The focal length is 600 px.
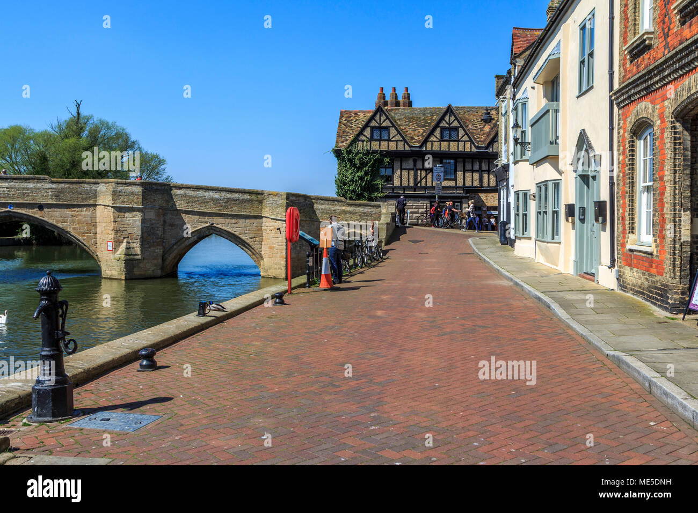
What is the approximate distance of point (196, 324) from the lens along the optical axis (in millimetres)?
9680

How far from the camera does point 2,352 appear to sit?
13375 mm

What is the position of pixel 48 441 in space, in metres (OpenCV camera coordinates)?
(-2.40, 1.47, 4.80)

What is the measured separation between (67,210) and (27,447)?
30636 mm

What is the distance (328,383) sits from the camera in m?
6.50

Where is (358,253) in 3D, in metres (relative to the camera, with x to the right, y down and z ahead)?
(0.37, -0.13, 22.23)

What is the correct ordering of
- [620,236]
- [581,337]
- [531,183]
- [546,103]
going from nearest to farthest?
[581,337] < [620,236] < [546,103] < [531,183]

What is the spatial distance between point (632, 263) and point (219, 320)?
302 inches

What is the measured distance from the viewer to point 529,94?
22109mm

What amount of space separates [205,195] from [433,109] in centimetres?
2465

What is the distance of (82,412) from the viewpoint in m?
5.54

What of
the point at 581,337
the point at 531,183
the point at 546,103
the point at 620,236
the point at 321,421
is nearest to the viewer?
the point at 321,421

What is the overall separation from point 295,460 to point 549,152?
15.0 m

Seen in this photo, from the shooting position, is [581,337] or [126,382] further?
[581,337]

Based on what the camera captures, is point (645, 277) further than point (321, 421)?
Yes

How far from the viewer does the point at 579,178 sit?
48.7 feet

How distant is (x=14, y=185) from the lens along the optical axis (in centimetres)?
3225

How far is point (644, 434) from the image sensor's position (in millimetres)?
4832

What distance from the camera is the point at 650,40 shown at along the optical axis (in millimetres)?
10375

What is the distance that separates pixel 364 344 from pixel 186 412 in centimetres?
351

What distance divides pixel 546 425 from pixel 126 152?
57.6 metres

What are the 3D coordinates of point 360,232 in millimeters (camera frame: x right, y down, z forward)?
(575, -1249, 31531)

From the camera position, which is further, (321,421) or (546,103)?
(546,103)
